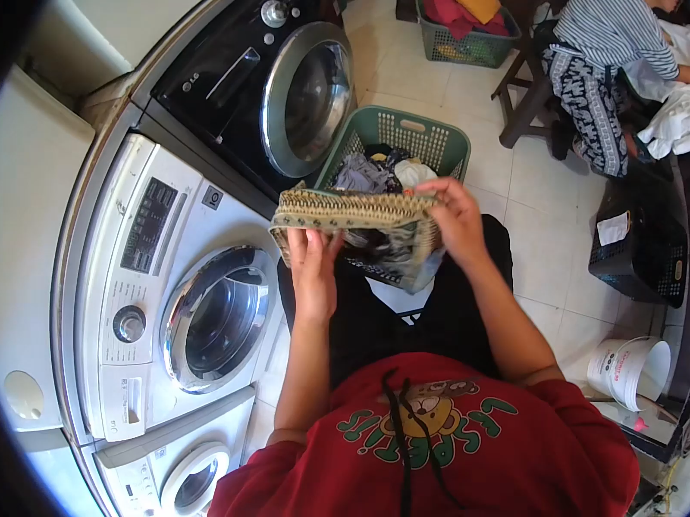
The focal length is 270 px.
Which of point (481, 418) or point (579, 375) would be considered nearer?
point (481, 418)

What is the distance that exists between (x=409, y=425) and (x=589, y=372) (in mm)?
1216

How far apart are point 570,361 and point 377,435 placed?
1213mm

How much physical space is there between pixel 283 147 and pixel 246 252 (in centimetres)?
29.1

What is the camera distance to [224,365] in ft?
2.12

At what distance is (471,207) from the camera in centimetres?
28.8

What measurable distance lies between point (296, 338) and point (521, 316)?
0.29 m

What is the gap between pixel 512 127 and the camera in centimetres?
89.0

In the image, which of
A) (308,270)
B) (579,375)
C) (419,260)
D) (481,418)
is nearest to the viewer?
(481,418)

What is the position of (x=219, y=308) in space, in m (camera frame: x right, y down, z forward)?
(-0.370, 0.145, 0.706)

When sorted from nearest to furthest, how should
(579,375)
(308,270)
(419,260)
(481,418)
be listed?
(481,418) → (308,270) → (419,260) → (579,375)

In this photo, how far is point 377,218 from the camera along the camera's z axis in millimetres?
285

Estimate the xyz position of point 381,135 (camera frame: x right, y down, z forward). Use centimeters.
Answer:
(13.0, -47.3, 93.7)

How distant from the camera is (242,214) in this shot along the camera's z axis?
1.964ft

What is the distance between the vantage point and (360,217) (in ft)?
0.94

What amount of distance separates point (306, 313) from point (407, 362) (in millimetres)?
168

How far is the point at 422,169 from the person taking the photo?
90.4 cm

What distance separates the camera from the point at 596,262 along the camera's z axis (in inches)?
31.02

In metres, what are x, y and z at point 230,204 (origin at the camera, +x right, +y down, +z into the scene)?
(-0.254, -0.114, 0.538)

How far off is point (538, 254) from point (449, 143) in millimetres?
611

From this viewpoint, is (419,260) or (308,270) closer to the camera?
(308,270)

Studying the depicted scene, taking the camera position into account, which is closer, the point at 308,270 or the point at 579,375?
the point at 308,270

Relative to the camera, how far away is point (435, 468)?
0.15m
